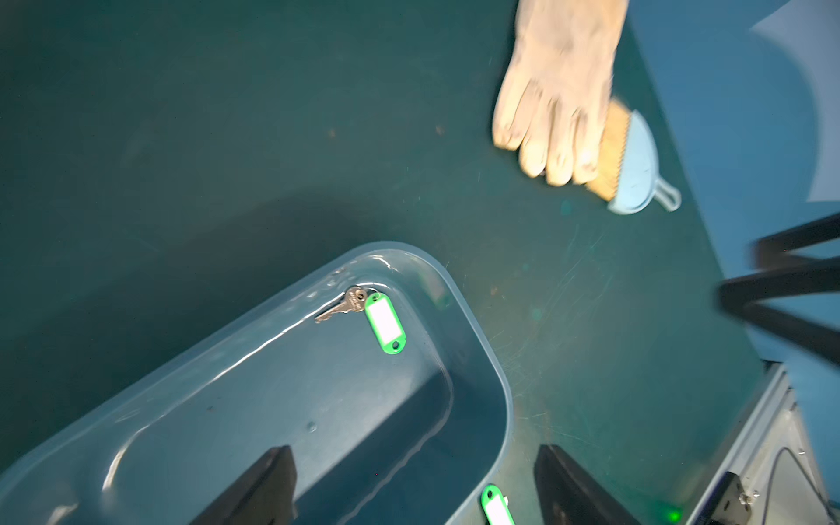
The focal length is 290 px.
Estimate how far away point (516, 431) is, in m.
0.28
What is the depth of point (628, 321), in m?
0.34
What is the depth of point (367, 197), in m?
0.23
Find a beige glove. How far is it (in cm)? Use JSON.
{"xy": [549, 115], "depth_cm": 29.5}
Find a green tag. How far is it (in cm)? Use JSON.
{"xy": [380, 312], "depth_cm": 22.8}
